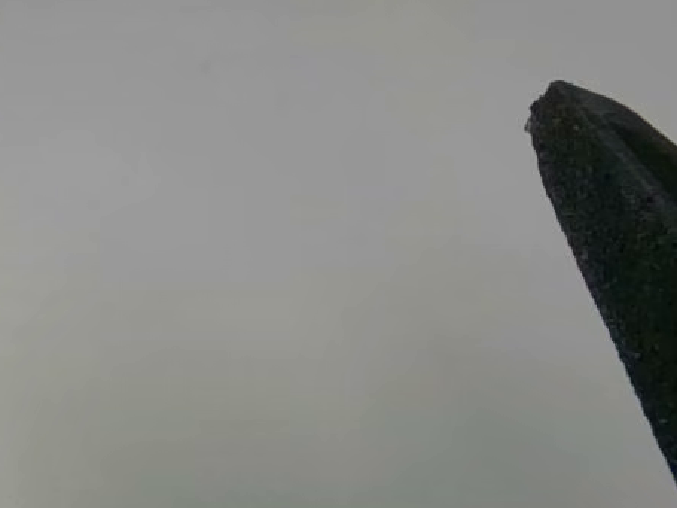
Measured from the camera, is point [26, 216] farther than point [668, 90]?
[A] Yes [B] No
[B]
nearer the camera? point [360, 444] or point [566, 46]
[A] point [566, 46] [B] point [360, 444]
[B]
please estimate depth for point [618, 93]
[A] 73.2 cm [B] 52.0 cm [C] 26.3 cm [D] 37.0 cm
[D]
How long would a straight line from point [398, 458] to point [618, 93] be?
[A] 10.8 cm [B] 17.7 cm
[B]
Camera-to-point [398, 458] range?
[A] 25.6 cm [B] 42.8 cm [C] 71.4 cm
[A]
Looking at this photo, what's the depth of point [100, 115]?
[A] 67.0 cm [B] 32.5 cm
[B]
